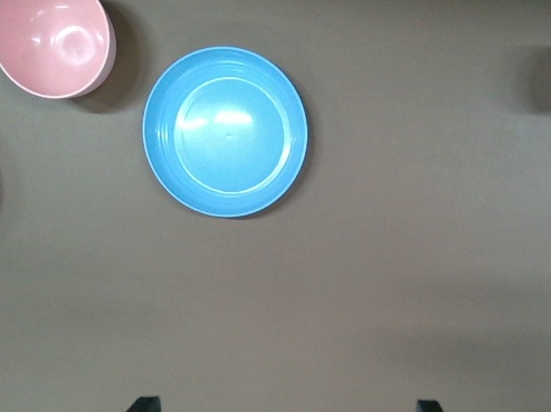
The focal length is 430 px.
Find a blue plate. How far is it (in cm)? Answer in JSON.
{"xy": [225, 128], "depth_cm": 52.9}
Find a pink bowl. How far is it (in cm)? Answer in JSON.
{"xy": [51, 36], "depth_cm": 50.5}
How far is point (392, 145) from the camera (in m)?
0.53
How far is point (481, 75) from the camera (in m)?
0.52
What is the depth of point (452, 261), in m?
0.55
